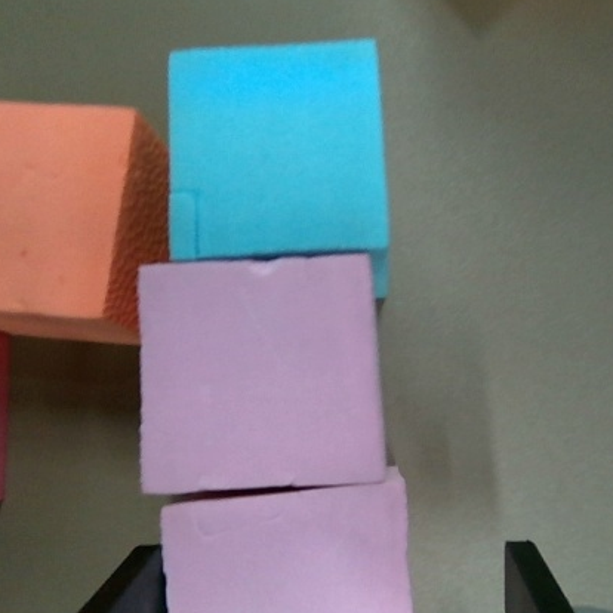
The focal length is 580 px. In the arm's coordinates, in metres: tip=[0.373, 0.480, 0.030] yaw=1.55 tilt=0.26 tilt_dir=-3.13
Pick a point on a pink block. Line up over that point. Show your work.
Pink block: at (290, 600)
Going straight down, the gripper lands at: (337, 552)
Offset right in the picture: about -0.009 m
Offset up in the picture: about -0.005 m
Picture right, in the arm's axes = (cos(yaw), sin(yaw)) = (cos(1.55), sin(1.55)) = (0.021, 1.000)
Picture up, in the arm's axes = (-sin(yaw), cos(yaw)) = (-1.000, 0.021)
Move = offset right * picture right + offset up * picture up = -0.009 * (0.021, 1.000) + (-0.005) * (-1.000, 0.021) = (0.005, -0.009) m
Target = tip + move = (0.373, 0.480) + (0.005, -0.009) = (0.378, 0.471) m
Length of the move = sqrt(0.005^2 + (-0.009)^2) = 0.010 m
Already lined up (within 0.02 m)? 0.010 < 0.02, so yes
